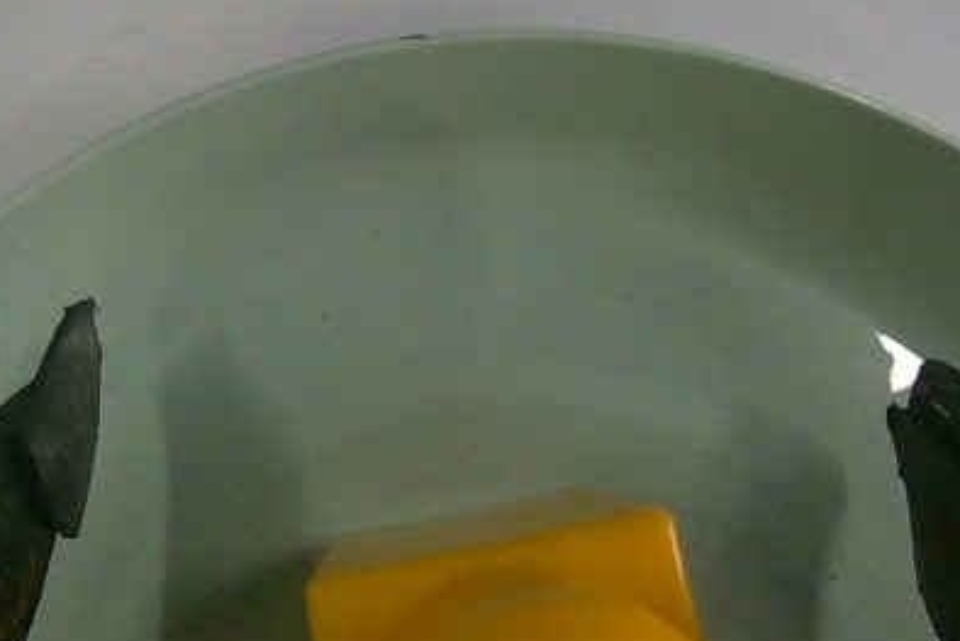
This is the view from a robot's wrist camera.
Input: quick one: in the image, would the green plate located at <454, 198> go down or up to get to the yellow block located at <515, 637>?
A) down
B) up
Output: A
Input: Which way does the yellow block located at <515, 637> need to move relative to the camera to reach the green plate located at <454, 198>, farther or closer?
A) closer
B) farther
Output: B
